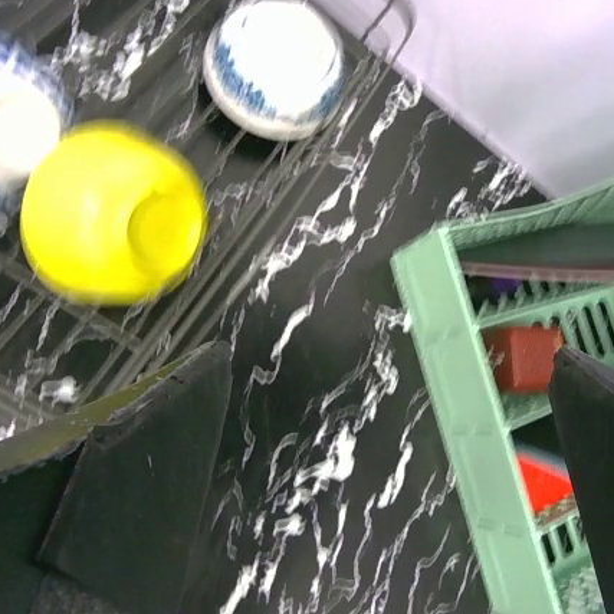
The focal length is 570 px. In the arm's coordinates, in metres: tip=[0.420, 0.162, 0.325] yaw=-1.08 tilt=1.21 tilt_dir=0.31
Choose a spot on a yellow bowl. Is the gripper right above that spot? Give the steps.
Yellow bowl: pixel (115, 202)
Where the gripper would land: (209, 426)
Error right in the picture ~ -0.079 m
Error up in the picture ~ 0.115 m
Picture right, in the arm's axes = (cos(yaw), sin(yaw)) = (cos(-1.08), sin(-1.08)) = (0.471, -0.882)
Picture up, in the arm's axes = (-sin(yaw), cos(yaw)) = (0.882, 0.471)
Move = error right * picture right + error up * picture up = -0.079 * (0.471, -0.882) + 0.115 * (0.882, 0.471) = (0.064, 0.124) m
Target = tip + move = (0.420, 0.162) + (0.064, 0.124) = (0.484, 0.286) m
Length of the move = sqrt(0.064**2 + 0.124**2) = 0.140 m
Lined up (within 0.02 m)? 0.140 >= 0.02, so no
